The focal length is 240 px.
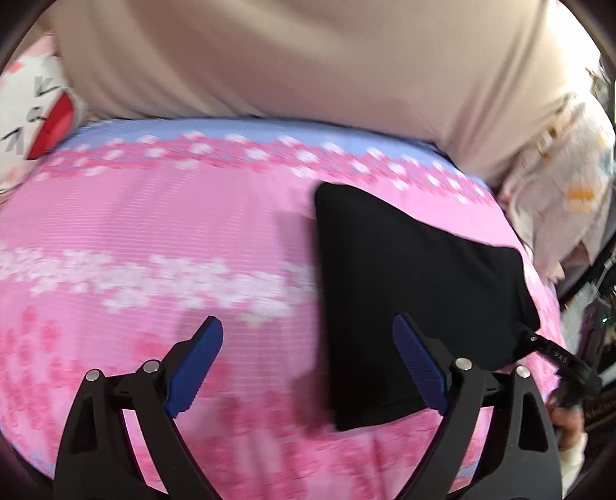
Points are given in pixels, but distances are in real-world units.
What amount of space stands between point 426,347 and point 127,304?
0.814 ft

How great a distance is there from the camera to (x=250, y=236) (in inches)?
10.68

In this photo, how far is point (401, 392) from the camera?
0.532 feet

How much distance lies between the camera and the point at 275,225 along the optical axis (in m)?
0.291

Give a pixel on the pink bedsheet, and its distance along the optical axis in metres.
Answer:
(154,239), 0.237 metres

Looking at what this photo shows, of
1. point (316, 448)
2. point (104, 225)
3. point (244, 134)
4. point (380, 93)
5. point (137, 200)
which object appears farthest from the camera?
point (244, 134)

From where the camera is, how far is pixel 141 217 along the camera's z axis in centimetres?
25.1

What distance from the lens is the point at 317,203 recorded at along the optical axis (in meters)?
0.293

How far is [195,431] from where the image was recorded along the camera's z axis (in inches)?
5.19

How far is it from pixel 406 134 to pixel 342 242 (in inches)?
17.23

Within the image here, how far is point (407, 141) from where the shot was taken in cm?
54.8

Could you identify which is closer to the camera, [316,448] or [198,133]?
[316,448]

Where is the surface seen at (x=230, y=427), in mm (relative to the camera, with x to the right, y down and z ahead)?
(-61, 143, 142)

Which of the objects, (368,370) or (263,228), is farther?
(263,228)

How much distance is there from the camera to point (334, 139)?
1.566 feet

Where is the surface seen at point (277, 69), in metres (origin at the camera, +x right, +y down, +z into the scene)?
(-0.049, -0.316, 0.323)

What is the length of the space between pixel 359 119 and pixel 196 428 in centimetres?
57.5

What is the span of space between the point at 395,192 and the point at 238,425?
0.419 meters
